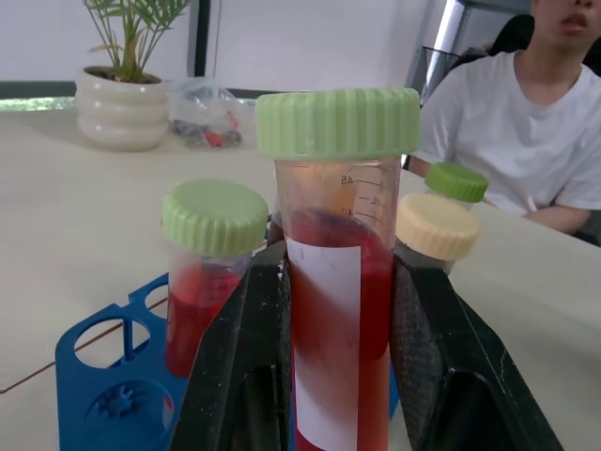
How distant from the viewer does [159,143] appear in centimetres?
49.4

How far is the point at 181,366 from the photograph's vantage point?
0.452 ft

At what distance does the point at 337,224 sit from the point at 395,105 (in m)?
0.025

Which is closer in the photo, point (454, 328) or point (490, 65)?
point (454, 328)

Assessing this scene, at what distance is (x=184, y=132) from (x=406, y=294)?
0.521 m

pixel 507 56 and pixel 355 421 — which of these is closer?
pixel 355 421

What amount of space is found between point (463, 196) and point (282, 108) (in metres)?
0.170

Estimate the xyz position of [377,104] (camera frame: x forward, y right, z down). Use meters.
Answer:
(0.067, 0.014, -0.022)

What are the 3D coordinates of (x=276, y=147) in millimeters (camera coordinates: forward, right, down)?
(72, -5, -15)

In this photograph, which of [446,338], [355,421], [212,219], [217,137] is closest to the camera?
[446,338]

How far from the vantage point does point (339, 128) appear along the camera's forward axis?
6.7cm

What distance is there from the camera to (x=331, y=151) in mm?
68

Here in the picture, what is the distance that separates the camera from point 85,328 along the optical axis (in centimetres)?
15.2

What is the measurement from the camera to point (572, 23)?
748 millimetres

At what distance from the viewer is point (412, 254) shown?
83mm

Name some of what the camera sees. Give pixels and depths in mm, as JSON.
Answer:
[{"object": "white shirt", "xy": [527, 123], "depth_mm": 838}]

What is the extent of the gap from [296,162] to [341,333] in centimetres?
3.8

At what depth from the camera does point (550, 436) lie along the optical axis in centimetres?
5.2
